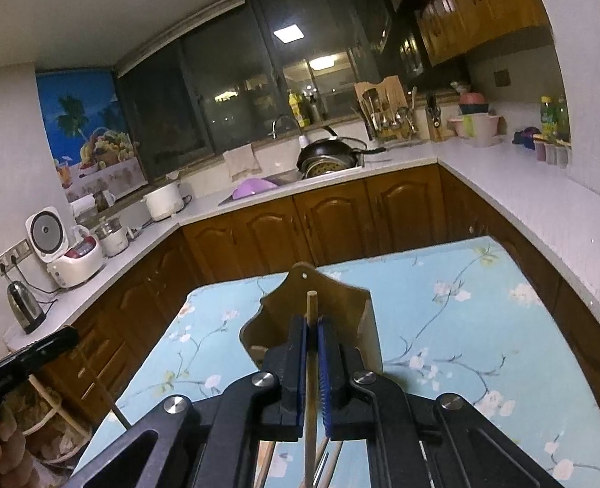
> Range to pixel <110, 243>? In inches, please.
Approximately 52.1 inches.
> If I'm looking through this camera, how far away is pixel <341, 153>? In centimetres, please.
Depth: 134.6 centimetres.
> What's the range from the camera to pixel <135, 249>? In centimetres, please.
Maybe 132.0 centimetres.
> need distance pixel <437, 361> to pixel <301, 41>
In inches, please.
I'd say 79.3 inches.
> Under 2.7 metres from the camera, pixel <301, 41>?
Yes
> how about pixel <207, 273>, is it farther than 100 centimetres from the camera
Yes
